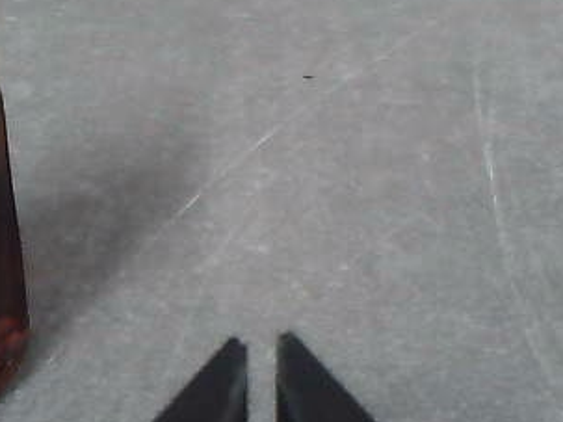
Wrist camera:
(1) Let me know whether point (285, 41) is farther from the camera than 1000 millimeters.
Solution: no
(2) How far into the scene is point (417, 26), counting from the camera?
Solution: about 518 millimeters
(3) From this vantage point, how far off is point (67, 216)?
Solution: about 337 millimeters
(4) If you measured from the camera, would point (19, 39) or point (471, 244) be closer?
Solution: point (471, 244)
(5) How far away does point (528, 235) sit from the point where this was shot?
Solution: about 355 millimeters
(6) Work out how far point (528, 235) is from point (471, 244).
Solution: about 27 millimeters
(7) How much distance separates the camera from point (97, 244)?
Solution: about 325 millimeters
